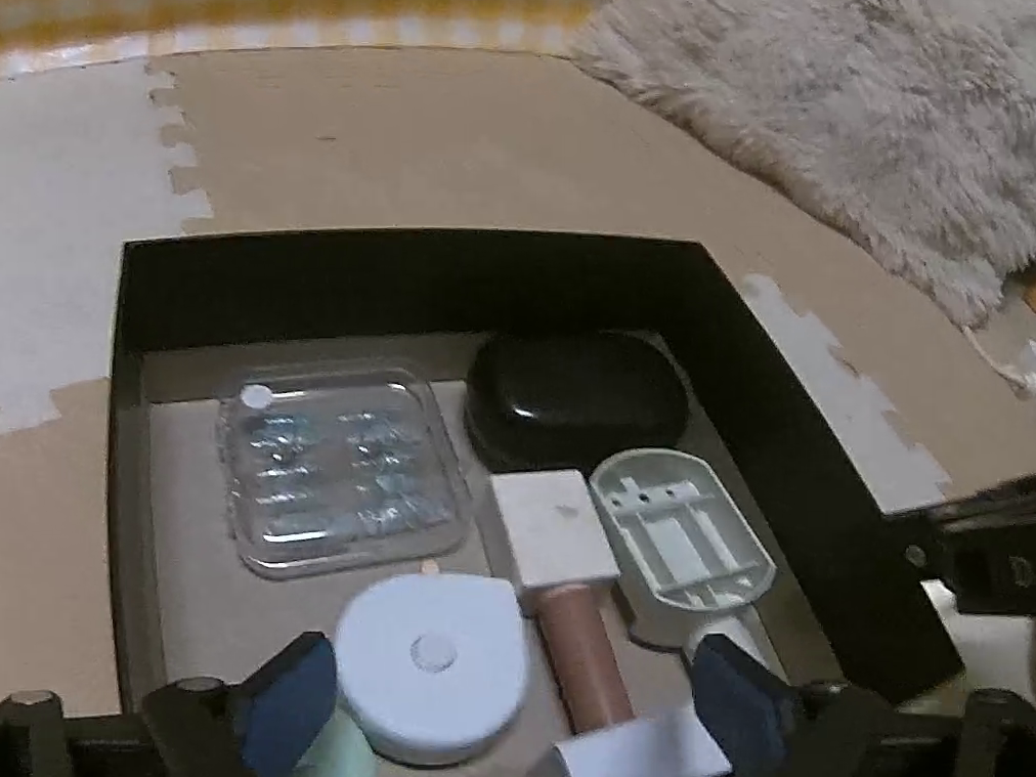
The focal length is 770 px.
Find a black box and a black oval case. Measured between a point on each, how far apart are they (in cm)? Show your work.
Black box: at (413, 275), depth ≈ 23.9 cm
Black oval case: at (576, 399), depth ≈ 25.1 cm
Gap across the image ≈ 6.6 cm
Depth gap = 25.1 − 23.9 = 1.2 cm
Total distance = √(gap across the image² + depth gap²) = √(6.6² + 1.2²) = 6.7 cm
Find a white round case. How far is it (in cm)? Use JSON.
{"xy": [434, 660], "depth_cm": 19.4}
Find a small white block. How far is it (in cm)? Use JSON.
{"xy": [638, 767], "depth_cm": 16.9}
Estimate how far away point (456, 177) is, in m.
0.380
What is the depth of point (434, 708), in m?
0.186
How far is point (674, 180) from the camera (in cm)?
44.8
